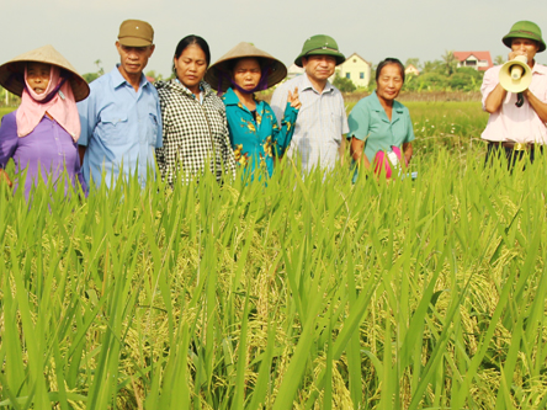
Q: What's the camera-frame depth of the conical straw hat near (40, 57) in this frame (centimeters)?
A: 469.4 centimeters
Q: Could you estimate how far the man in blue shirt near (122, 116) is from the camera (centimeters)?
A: 488.3 centimeters
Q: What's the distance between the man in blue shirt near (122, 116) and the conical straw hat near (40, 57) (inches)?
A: 19.0 inches
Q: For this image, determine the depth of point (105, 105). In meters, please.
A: 4.894 meters
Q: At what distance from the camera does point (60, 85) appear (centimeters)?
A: 485.4 centimeters
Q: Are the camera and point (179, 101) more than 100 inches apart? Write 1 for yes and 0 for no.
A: 1
